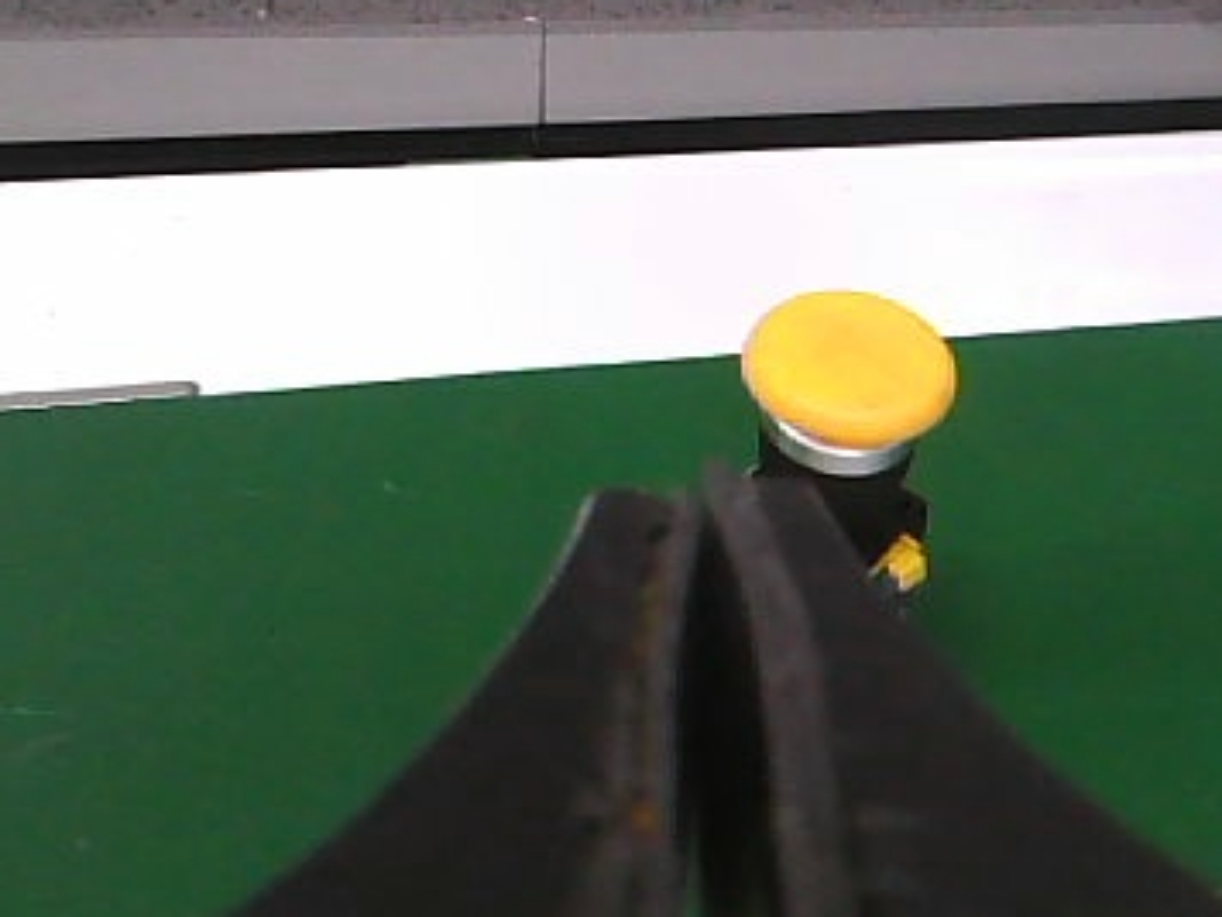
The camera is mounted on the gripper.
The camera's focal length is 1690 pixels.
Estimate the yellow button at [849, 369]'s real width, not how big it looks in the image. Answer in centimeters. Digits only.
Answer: 4.0
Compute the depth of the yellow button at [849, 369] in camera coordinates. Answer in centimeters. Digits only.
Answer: 31.4
